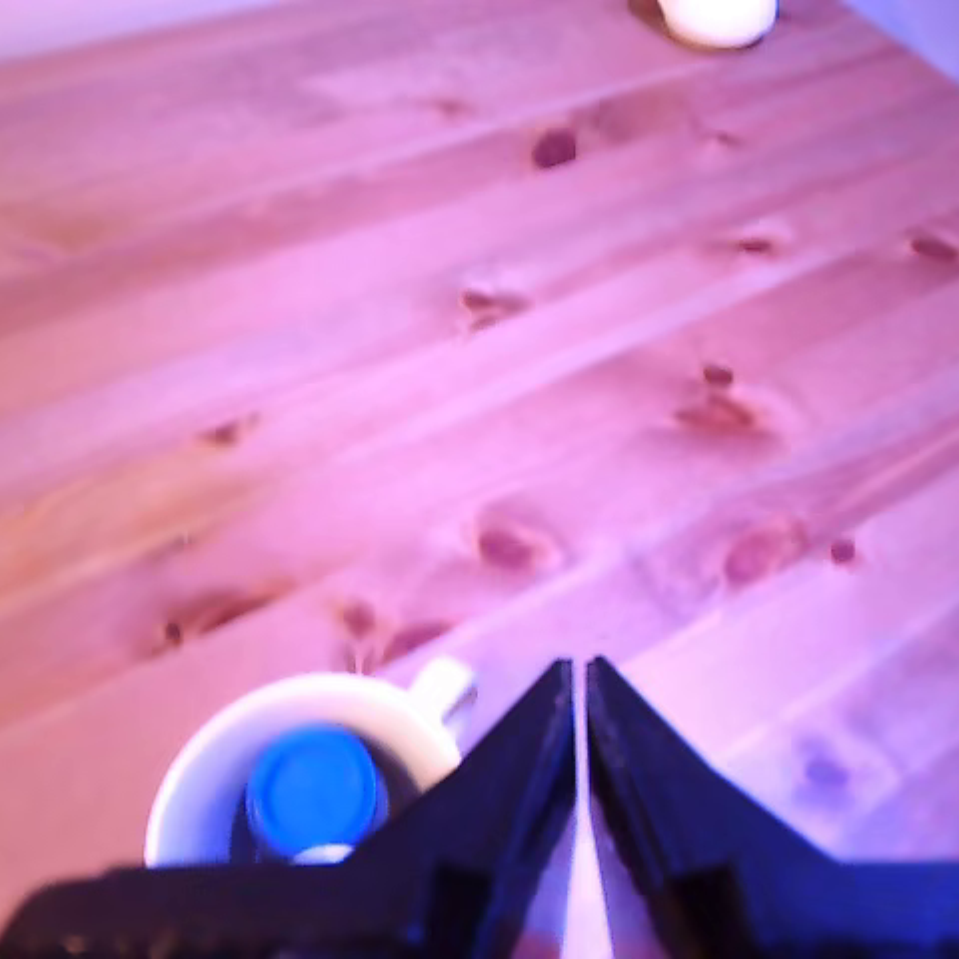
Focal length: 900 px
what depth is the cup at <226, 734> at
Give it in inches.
9.9 in
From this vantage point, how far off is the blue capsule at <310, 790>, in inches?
10.1 in
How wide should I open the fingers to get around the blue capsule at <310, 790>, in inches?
1.5 in
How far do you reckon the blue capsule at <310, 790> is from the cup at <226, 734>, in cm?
2.9 cm
